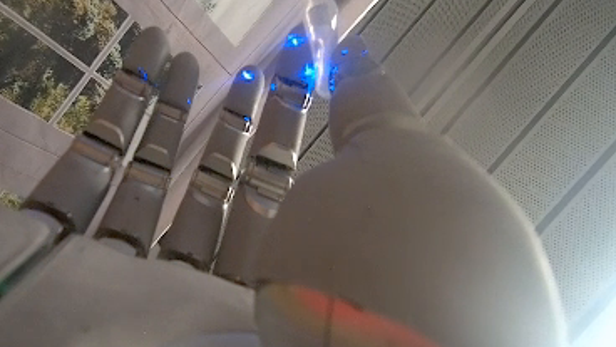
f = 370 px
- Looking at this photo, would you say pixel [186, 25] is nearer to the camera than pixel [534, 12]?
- Yes.
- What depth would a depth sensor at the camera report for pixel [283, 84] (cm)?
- ~14.0 centimeters.
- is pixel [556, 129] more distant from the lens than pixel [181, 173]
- Yes.
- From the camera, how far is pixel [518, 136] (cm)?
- ~135.6 centimeters.
